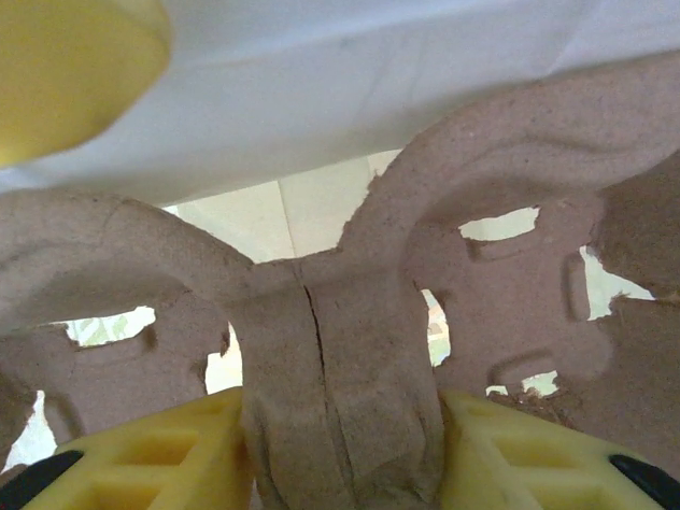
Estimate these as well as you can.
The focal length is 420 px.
### In this image, is pixel (55, 287) over 3.2cm away from the camera?
Yes.

### Say the depth of the brown pulp carrier @ (341, 352). Report lengths in cm. No need to be exact. Just the number.
7

### Please report the distance between the lens and pixel (320, 321). Report lengths in cm. No need to be exact. Just the number.
7

### Where along the depth axis is pixel (454, 260), counting from the camera? Report lengths in cm. No need to be exact. Just the number.
9

### Is pixel (434, 410) at a shallower depth than pixel (75, 387)?
Yes.

### So how far away from us is pixel (67, 334) in this picture? Report lengths in cm. No need to be exact. Just the number.
10

### Could you tell me how far apart pixel (67, 334) and the brown pulp carrier @ (341, 352) really are? Report lengths in cm. No need to be exact. Just the number.
7

### quick q: pixel (597, 366) under 6cm from the cam?
No.

